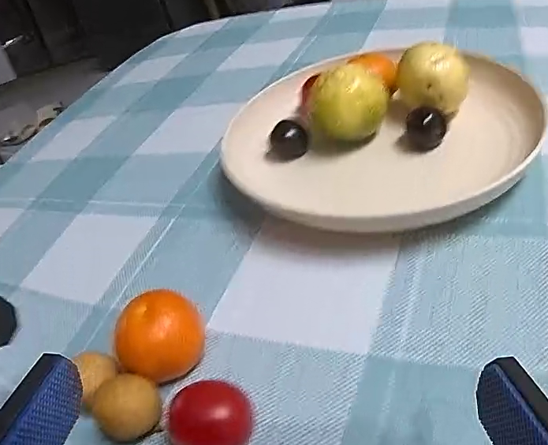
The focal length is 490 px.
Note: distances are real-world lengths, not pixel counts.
A straight line from pixel (493,152) to pixel (145,244) would be 8.3 inches long.
Pixel (145,244) is at a depth of 11.1 inches.
In the comparison between pixel (493,152) and pixel (142,372), the closer to the camera is pixel (142,372).
